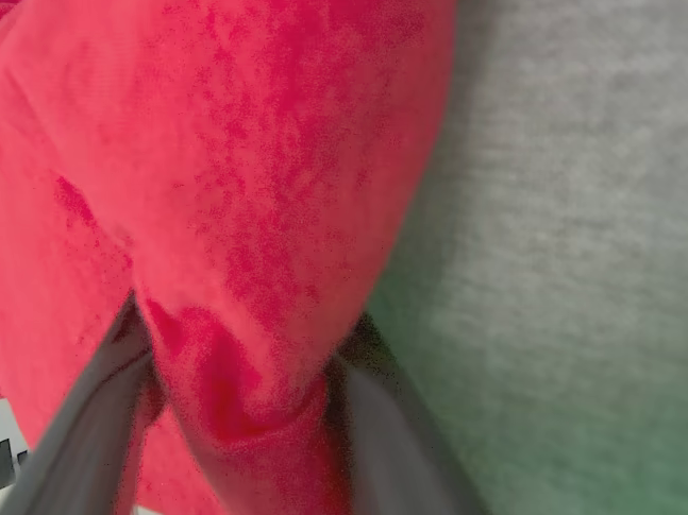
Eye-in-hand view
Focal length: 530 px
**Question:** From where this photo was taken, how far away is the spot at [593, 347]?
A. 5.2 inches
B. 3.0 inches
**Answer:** B.

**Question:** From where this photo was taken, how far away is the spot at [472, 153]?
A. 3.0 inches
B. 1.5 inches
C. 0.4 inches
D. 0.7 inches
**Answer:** A.

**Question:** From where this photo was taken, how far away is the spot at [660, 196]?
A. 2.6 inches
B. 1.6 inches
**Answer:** A.

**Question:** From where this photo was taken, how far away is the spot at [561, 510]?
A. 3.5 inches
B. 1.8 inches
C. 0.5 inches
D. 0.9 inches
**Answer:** A.

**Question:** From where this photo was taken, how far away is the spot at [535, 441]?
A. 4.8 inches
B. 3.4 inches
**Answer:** B.

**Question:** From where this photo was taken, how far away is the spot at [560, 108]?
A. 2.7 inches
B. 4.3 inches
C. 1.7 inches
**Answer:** A.

